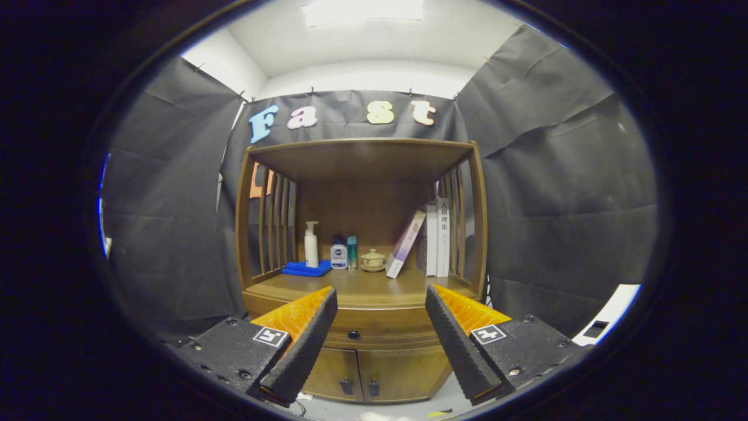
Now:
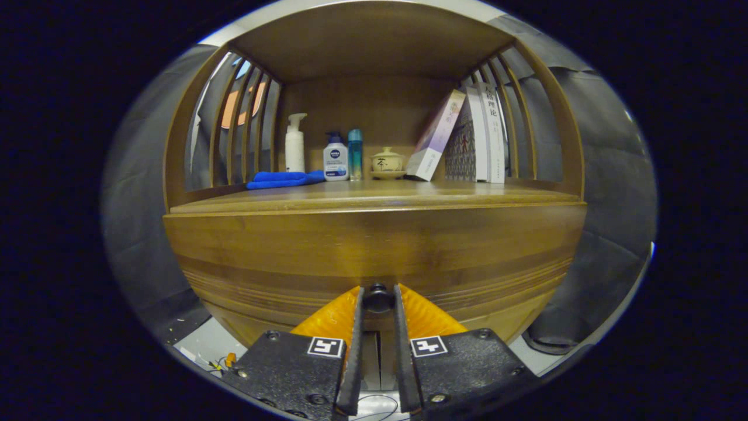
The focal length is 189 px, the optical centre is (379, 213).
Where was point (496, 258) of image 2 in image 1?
[405, 327]
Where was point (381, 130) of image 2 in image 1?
[371, 230]
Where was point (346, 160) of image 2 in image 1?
[345, 256]
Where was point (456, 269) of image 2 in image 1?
[385, 330]
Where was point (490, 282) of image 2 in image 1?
[405, 337]
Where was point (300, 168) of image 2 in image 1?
[315, 261]
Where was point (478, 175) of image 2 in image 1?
[428, 273]
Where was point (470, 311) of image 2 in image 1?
[398, 348]
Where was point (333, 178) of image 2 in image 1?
[337, 267]
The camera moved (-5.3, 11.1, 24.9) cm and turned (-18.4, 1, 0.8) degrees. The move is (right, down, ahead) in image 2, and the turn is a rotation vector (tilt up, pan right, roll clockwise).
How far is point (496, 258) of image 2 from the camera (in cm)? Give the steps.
Match in image 1: (405, 327)
Lens distortion: too large to triangulate
Depth ≈ 13.9 cm
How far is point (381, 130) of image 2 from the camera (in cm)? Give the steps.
Match in image 1: (371, 230)
Lens distortion: too large to triangulate
Depth ≈ 45.8 cm
